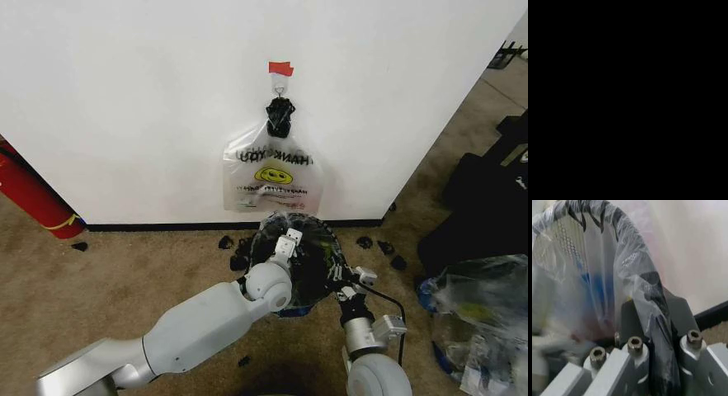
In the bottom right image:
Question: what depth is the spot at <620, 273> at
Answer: 117 millimeters

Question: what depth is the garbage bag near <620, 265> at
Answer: 117 millimeters

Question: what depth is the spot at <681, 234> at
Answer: 422 millimeters

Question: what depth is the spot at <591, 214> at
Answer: 135 millimeters

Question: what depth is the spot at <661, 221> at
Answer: 407 millimeters

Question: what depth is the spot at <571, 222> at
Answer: 150 millimeters

